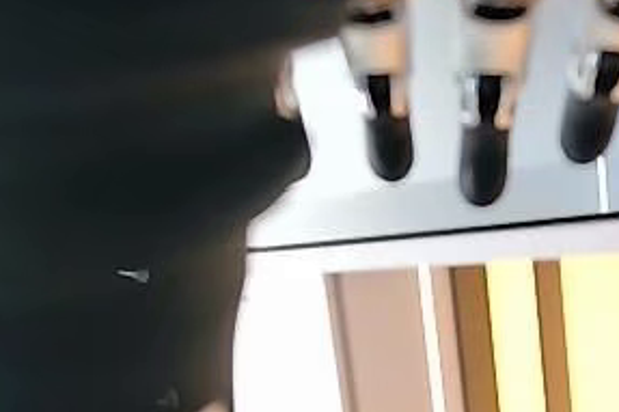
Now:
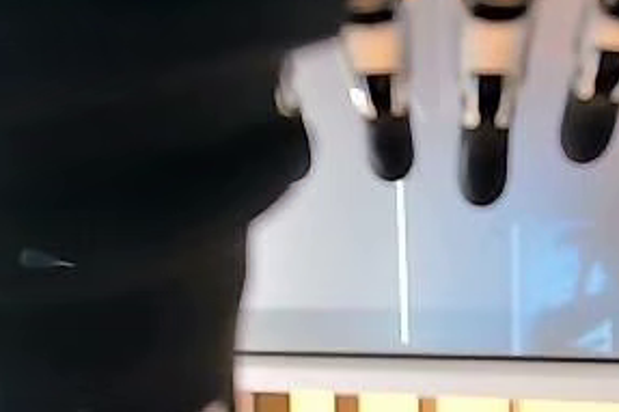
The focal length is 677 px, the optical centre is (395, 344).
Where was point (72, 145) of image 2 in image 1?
on the gripper
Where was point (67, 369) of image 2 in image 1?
on the gripper
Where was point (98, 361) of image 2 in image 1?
on the gripper
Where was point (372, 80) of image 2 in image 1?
on the gripper
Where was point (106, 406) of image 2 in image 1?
on the gripper
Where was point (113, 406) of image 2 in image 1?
on the gripper
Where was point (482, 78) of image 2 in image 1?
on the gripper
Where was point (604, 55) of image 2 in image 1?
on the gripper
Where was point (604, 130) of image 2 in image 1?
on the gripper
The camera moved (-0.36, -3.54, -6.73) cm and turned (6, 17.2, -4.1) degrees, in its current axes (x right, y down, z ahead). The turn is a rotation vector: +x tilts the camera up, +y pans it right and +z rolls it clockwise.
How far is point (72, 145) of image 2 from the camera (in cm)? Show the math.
Same point in image 1: it moves with the camera, so can't triangulate
Depth ≈ 5.5 cm
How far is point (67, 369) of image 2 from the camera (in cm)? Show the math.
Same point in image 1: it moves with the camera, so can't triangulate
Depth ≈ 6.5 cm
